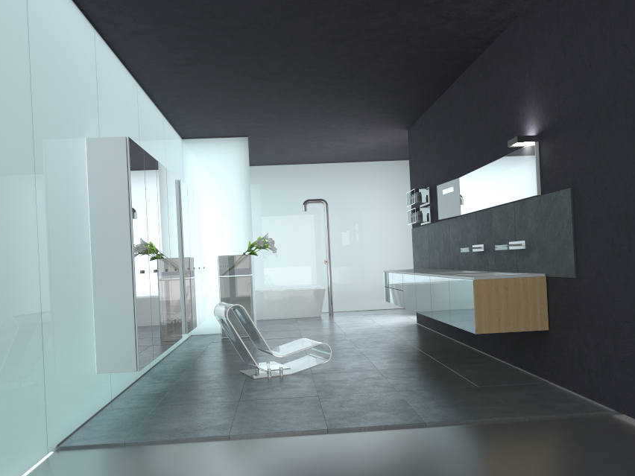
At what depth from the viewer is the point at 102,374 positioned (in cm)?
637

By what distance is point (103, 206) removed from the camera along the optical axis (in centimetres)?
623

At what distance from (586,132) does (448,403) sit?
261cm

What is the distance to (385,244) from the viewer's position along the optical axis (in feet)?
55.0

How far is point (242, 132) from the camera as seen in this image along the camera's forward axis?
492 inches

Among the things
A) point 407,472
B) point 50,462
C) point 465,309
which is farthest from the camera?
point 465,309

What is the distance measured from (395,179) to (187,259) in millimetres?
8241

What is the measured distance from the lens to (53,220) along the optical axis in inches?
206

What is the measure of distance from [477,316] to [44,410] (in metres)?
3.94

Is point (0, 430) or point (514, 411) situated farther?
point (514, 411)

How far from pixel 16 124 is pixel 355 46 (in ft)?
14.0

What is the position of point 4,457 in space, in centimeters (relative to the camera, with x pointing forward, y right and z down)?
(407, -194, 136)

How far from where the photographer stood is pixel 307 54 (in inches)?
314

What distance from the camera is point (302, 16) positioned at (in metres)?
6.74

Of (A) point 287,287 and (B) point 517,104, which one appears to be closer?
(B) point 517,104

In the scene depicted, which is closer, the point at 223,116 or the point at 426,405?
the point at 426,405

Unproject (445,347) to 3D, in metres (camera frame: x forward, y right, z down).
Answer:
(9.34, 1.82, 1.56)

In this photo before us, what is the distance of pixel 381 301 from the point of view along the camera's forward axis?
16.7m

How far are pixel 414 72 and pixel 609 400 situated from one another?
5189mm

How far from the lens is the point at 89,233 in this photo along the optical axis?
6.19m

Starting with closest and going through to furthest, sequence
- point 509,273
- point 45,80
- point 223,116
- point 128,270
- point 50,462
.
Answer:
point 50,462
point 45,80
point 128,270
point 509,273
point 223,116

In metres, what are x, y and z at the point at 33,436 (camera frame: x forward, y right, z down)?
(4.56, -1.97, 1.37)

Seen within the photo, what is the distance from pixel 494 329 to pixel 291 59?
13.4ft
